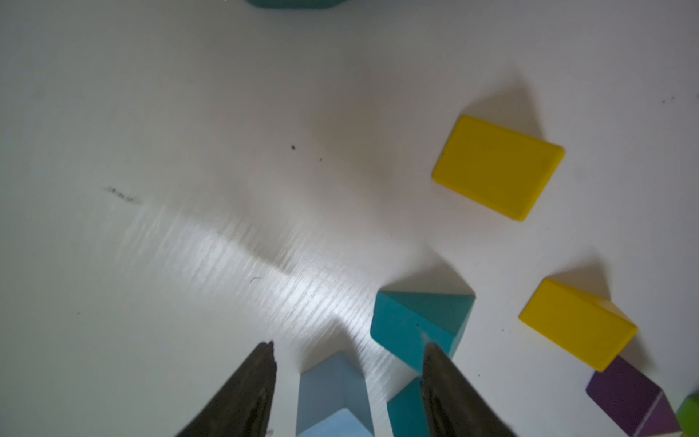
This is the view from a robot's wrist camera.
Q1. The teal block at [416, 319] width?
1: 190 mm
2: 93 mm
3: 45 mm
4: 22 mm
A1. 3

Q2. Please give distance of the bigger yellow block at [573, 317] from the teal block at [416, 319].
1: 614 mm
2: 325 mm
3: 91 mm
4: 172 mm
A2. 3

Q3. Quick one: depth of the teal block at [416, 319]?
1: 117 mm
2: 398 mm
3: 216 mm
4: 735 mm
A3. 1

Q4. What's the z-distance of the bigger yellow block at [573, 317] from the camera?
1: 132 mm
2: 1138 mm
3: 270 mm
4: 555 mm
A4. 1

